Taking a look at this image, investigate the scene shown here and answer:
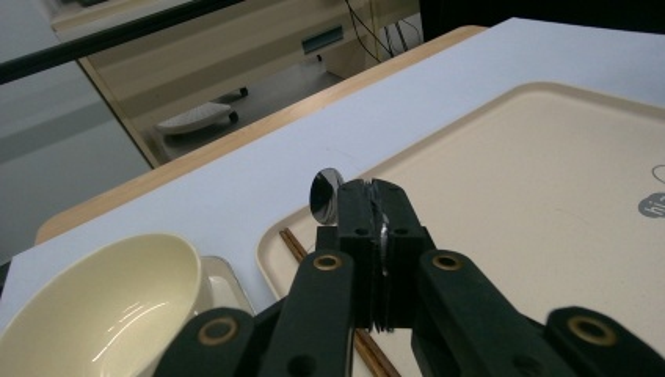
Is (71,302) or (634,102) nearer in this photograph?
(71,302)

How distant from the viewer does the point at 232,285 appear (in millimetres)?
264

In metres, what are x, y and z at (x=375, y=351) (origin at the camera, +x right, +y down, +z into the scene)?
(0.026, 0.098, 0.206)

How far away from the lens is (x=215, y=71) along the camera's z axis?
1.374 meters

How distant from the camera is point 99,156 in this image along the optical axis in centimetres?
125.6

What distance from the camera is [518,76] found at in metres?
0.438

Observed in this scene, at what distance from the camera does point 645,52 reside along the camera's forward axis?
0.417 m

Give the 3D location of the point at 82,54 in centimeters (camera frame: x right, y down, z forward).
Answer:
(-64.8, -34.7, 87.2)

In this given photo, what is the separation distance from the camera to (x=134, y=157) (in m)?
1.324

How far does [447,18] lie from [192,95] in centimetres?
109.6

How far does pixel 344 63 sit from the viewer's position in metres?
1.960

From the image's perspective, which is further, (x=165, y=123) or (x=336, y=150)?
(x=165, y=123)

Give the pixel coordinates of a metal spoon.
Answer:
(323, 192)

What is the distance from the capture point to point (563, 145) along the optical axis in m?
0.318

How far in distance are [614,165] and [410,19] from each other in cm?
172.5

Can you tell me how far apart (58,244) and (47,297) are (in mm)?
189

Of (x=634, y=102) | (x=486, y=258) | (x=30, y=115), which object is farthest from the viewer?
(x=30, y=115)

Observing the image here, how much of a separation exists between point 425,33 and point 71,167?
1.527m
